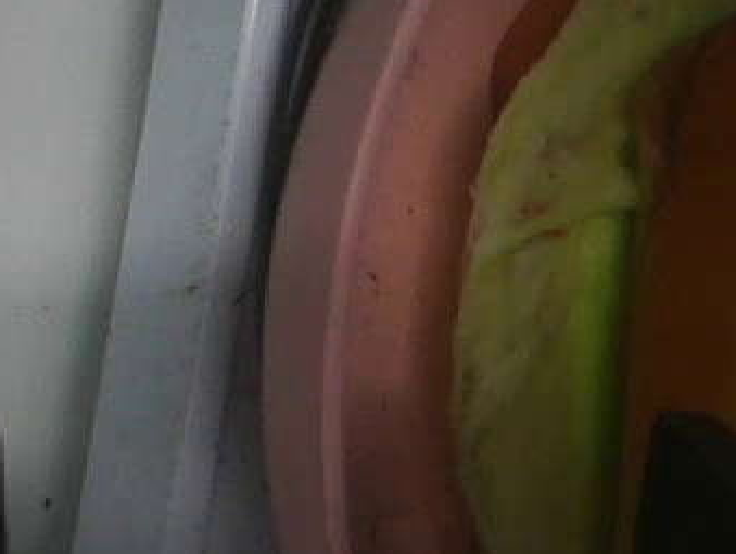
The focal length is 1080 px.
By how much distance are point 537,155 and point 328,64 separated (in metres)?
0.041

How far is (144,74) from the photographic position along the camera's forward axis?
0.206 meters

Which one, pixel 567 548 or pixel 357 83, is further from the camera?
pixel 567 548

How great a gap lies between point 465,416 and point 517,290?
2.2cm

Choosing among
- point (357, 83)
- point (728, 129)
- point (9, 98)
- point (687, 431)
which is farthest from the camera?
point (9, 98)

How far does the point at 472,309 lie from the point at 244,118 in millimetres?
47

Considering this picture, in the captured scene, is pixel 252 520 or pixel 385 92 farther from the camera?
pixel 252 520

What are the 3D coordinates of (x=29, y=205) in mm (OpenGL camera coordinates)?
(-62, 13, -196)

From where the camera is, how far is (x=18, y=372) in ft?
0.654

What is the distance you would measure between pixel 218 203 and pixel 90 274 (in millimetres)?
51

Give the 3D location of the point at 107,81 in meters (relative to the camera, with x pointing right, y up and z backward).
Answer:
(-0.049, 0.037, -0.201)

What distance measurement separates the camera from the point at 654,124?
0.176 meters

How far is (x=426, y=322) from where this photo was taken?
181 millimetres

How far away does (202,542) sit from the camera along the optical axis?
173mm

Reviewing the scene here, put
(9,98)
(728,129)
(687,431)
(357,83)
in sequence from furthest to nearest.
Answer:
(9,98), (728,129), (357,83), (687,431)

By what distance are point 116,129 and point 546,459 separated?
0.325 feet

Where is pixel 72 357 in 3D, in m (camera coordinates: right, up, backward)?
(-0.056, -0.015, -0.206)

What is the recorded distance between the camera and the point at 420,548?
0.186 metres

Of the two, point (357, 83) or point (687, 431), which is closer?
point (687, 431)

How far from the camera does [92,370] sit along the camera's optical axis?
209 mm

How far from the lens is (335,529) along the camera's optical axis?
5.37 inches

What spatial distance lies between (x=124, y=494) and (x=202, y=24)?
7.6 centimetres

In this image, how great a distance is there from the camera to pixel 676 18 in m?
0.183
